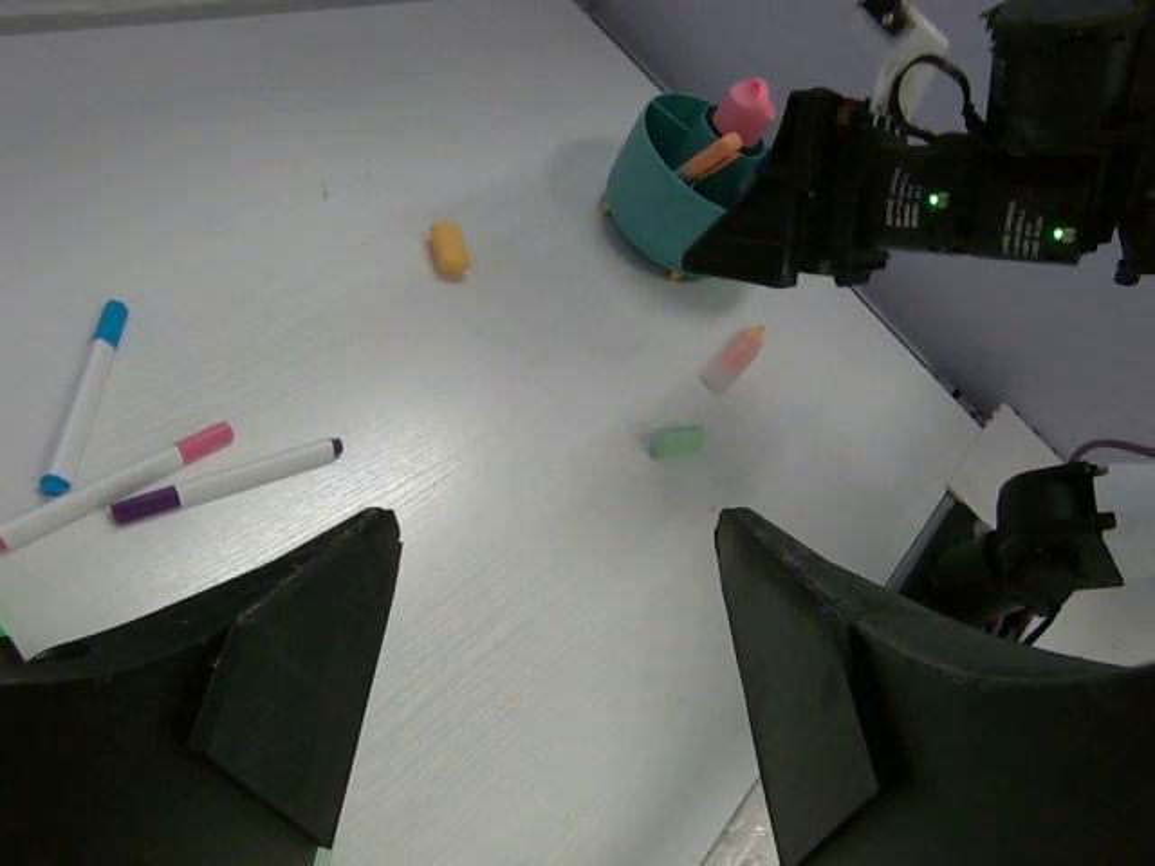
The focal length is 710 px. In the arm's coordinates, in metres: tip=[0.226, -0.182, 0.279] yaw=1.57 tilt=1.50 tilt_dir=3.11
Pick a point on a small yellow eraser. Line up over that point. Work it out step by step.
Small yellow eraser: pixel (446, 242)
Going straight down, the gripper lands at: (365, 754)
Gap right in the image ~ -0.002 m
Gap up in the image ~ 0.352 m
Image right, in the arm's axes = (cos(yaw), sin(yaw)) = (cos(1.57), sin(1.57)) = (0.001, 1.000)
Image up, in the arm's axes = (-sin(yaw), cos(yaw)) = (-1.000, 0.001)
Move = gap right * image right + gap up * image up = -0.002 * (0.001, 1.000) + 0.352 * (-1.000, 0.001) = (-0.352, -0.002) m
Goal = tip + move = (0.226, -0.182) + (-0.352, -0.002) = (-0.126, -0.184) m
Distance to move = sqrt((-0.352)**2 + (-0.002)**2) = 0.352 m
Lined up before the move (within 0.02 m)? 0.352 >= 0.02, so no
